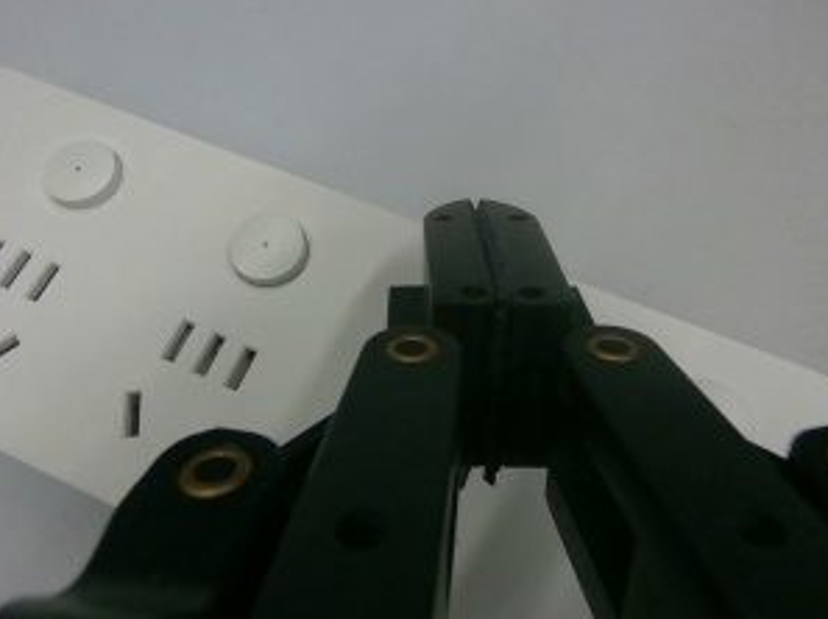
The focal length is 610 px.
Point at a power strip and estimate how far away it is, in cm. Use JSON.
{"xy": [115, 291], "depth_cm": 11.4}
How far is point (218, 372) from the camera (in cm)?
10.9
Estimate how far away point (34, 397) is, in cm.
10.7
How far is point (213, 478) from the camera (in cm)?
6.1
